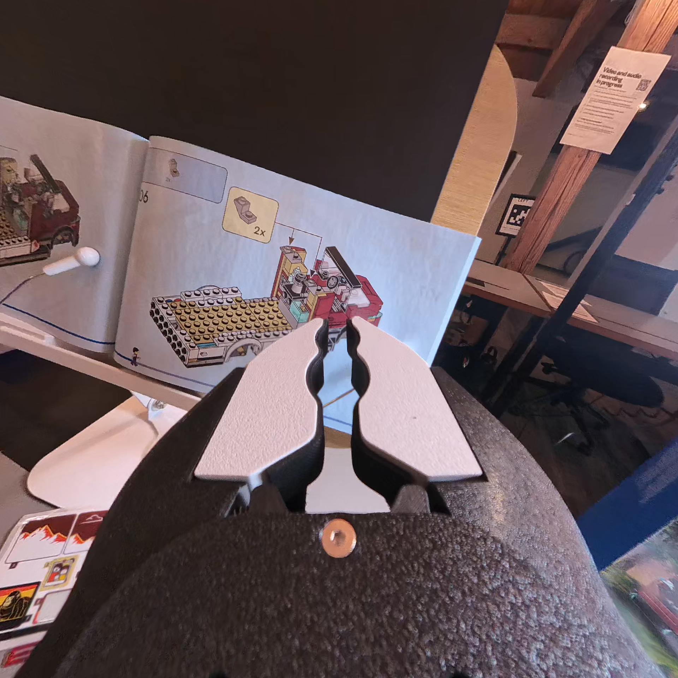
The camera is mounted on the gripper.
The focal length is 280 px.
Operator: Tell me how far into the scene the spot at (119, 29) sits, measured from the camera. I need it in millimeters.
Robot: 149 millimeters.
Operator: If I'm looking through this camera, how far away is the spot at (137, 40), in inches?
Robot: 5.8 inches.
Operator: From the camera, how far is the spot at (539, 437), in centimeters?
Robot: 164.2 centimeters.
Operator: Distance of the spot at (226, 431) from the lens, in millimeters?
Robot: 73 millimeters.
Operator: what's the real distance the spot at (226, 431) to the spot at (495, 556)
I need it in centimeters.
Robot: 6.2 centimeters.
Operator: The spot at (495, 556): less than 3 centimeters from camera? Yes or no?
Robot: No.
